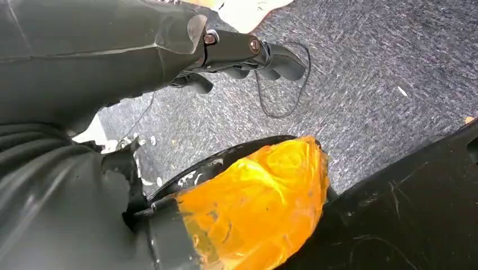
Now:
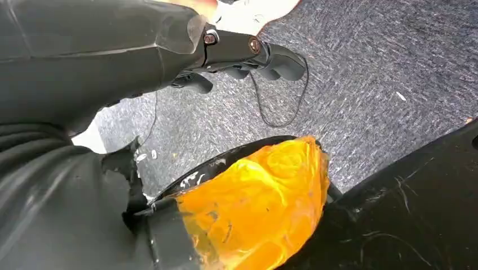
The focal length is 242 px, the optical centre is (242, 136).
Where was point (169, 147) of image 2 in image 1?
[168, 133]
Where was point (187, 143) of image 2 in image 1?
[187, 130]
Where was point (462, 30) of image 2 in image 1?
[468, 25]
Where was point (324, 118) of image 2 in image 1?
[324, 111]
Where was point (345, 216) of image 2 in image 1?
[338, 220]
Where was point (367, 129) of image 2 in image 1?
[366, 123]
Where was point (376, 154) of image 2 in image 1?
[373, 148]
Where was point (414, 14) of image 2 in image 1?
[421, 8]
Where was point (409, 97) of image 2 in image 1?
[410, 93]
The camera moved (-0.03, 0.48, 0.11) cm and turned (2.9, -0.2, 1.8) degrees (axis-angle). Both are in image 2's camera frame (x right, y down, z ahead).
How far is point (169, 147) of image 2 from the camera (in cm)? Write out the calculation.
Same point in image 1: (168, 133)
Lens distortion: small
Corrected for the turn = (168, 133) rotated by (-2.9, 0.2, -1.8) degrees = (169, 148)
Shift in y = 148 - 147 = 1 px, too small to triangulate
Depth by eye ≈ 106.6 cm
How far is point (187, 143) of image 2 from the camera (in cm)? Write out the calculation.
Same point in image 1: (187, 130)
Lens distortion: small
Corrected for the turn = (187, 130) rotated by (-2.9, 0.2, -1.8) degrees = (188, 144)
Shift in x = 188 - 187 = 1 px, too small to triangulate
Depth by eye ≈ 98.4 cm
